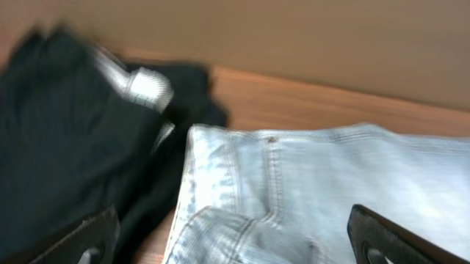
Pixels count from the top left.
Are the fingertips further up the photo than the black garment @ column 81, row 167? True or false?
False.

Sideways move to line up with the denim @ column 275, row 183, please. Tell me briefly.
Looks like 4.4 centimetres to the right.

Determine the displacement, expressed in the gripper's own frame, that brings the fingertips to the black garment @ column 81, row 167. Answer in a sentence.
Move the gripper 13.4 centimetres to the left, 4.6 centimetres down and 10.1 centimetres forward.

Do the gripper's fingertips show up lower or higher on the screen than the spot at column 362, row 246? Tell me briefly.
The gripper's fingertips are higher in the 2D image.

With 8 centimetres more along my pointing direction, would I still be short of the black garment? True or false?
true

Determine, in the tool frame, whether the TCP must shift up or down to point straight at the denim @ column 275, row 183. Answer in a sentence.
In gripper coordinates, the vertical direction toward the denim @ column 275, row 183 is down.

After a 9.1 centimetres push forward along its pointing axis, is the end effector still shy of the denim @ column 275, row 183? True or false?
true

